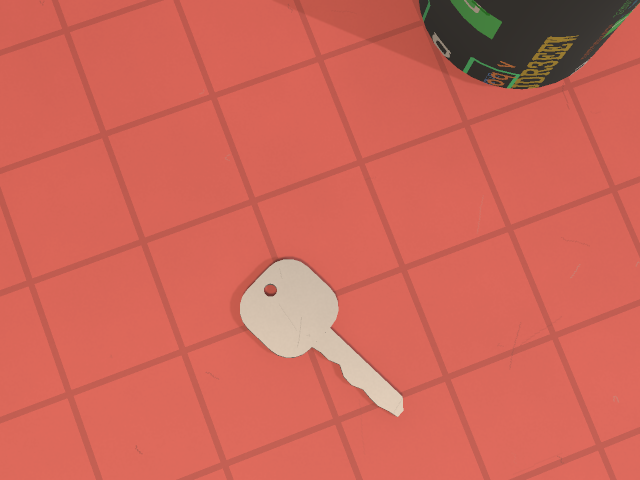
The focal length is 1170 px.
[request] Between the key at 308,326 and the point at 567,16, what's closest to the camera? Answer in JSON.
[reply] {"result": "point at 567,16"}
[request] 0.7 meters: is the point at 485,52 farther than that from the camera? Answer in JSON.
[reply] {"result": false}
[request] what depth is the point at 446,36 at
[meters] Answer in JSON.
[reply] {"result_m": 0.355}
[request] Could you tell me how far apart the point at 321,382 and the key at 308,326 really are (meters)? Answer in JSON.
[reply] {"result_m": 0.018}
[request] Let me know the depth of the point at 321,382. [meters] Answer in JSON.
[reply] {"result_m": 0.354}
